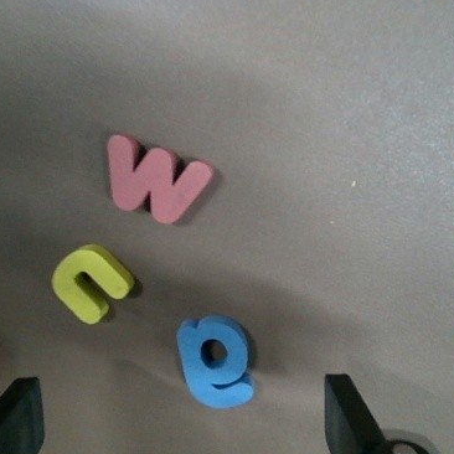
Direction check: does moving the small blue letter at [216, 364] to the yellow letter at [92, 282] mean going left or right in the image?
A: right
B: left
B: left
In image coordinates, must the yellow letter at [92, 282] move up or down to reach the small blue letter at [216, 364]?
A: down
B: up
A: down
